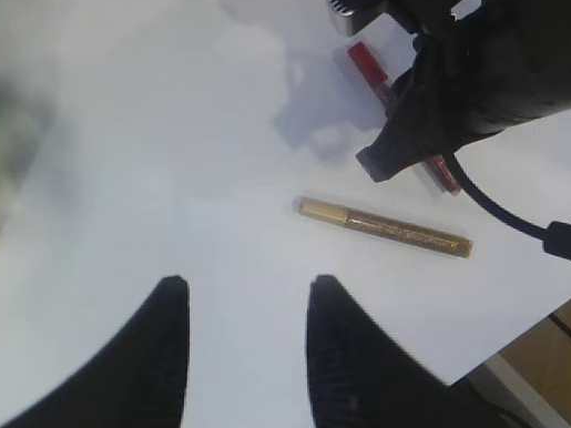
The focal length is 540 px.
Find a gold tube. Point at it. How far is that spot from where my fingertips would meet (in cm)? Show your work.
Where the fingertips would meet: pixel (249, 314), depth ≈ 12.0 cm
Gold tube: pixel (385, 227), depth ≈ 38.6 cm
Ahead = object depth - fingertip depth = 38.6 - 12.0 = 26.6 cm
Right of the fingertips ≈ 10.1 cm
Down from the fingertips ≈ 0.9 cm
Total distance = sqrt(ahead^2 + right^2 + down^2) = sqrt(26.6^2 + 10.1^2 + 0.9^2) = 28.5 cm
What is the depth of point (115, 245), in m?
0.37
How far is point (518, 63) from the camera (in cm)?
20.7
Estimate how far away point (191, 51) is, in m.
0.38
